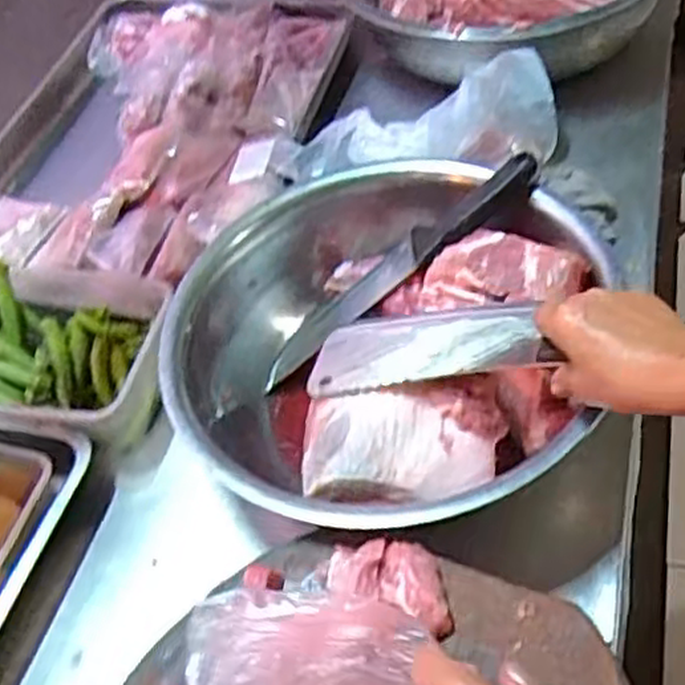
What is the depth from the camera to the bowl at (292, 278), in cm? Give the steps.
Opposite edges: (178, 286), (618, 286)
Real span across the view ≈ 38.5 cm
Span in the image = 618 − 178 = 440 px
Focal length ≈ 830 px
Distance from the camera = focal length × real span / span in the image = 830 × 38.5 / 440 = 72.6 cm
